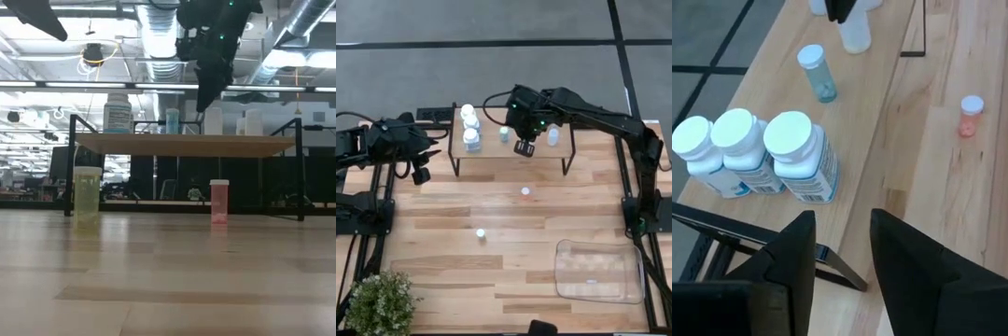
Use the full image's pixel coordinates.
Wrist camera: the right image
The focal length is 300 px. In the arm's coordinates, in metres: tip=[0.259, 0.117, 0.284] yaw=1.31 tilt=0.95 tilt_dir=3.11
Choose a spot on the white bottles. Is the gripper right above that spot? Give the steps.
White bottles: pixel (755, 153)
Going straight down, the gripper lands at: (898, 318)
Error right in the image ≈ -0.087 m
Error up in the image ≈ 0.105 m
Image right, in the arm's axes = (cos(yaw), sin(yaw)) = (cos(1.31), sin(1.31)) = (0.258, 0.966)
Image up, in the arm's axes = (-sin(yaw), cos(yaw)) = (-0.966, 0.258)
Move = error right × image right + error up × image up = -0.087 × (0.258, 0.966) + 0.105 × (-0.966, 0.258) = (-0.124, -0.057) m
Target = tip + move = (0.259, 0.117) + (-0.124, -0.057) = (0.135, 0.060) m
Length of the move = √((-0.124)² + (-0.057)²) = 0.136 m
Lined up (within 0.02 m)? 0.136 ≥ 0.02, so no
